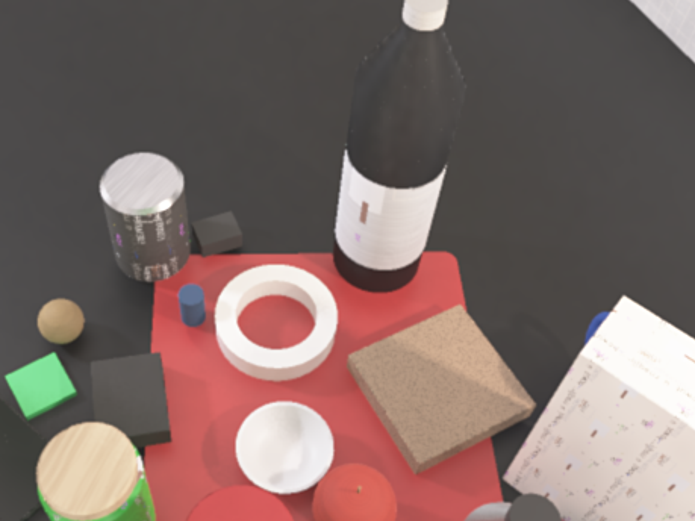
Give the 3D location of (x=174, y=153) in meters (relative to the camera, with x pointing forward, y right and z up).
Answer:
(0.929, -0.189, 0.117)

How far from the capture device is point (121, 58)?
1011 millimetres

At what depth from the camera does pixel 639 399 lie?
558 mm

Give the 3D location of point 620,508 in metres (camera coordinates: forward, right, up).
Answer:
(0.652, 0.204, -0.185)

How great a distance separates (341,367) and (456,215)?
0.226 m

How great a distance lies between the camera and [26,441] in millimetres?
711

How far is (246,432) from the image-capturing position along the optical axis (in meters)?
0.720

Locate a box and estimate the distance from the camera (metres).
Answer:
(132, 397), 0.722 metres

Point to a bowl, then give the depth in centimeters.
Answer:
(285,447), 73.1 centimeters

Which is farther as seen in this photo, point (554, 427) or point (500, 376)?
point (500, 376)

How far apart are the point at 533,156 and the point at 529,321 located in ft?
0.728

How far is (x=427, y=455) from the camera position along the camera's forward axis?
28.31 inches

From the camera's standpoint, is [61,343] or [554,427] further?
[61,343]

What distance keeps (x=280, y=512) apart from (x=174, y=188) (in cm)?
32.0

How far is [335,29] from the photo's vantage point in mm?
1074

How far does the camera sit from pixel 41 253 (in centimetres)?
83.5

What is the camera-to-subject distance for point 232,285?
80.1cm

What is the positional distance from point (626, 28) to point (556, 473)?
0.670 m

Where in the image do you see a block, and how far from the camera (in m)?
(217,233), 0.840 m
